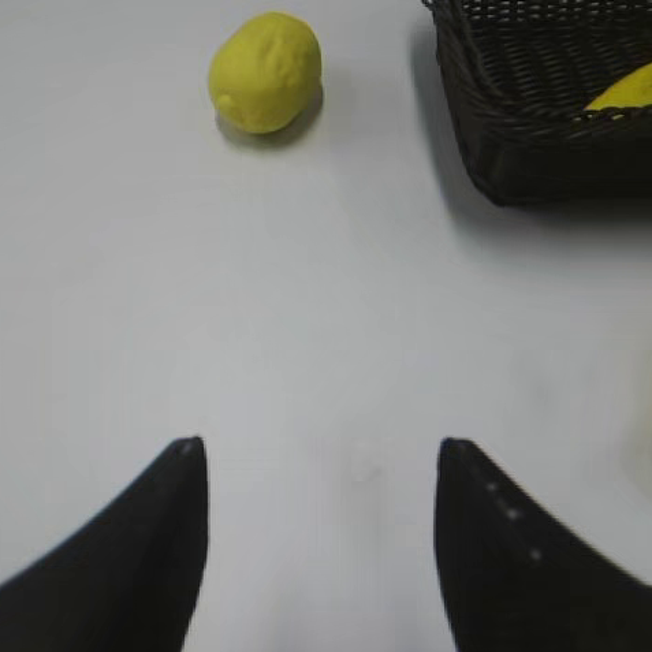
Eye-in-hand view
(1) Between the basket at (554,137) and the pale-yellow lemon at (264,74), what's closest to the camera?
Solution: basket
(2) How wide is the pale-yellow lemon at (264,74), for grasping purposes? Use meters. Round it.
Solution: 0.07
